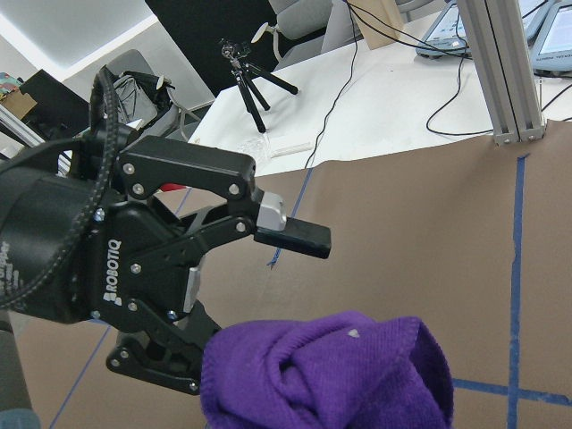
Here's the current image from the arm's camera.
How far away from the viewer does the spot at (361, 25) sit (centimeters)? Approximately 123.5 cm.
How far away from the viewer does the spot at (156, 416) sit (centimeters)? Approximately 68.0 cm.
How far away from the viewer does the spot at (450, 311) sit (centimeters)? Approximately 52.7 cm.
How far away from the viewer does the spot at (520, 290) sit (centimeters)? Approximately 49.6 cm.
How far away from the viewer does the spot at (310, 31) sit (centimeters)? Approximately 237.1 cm.
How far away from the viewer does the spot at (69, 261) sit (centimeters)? Approximately 20.6 cm.
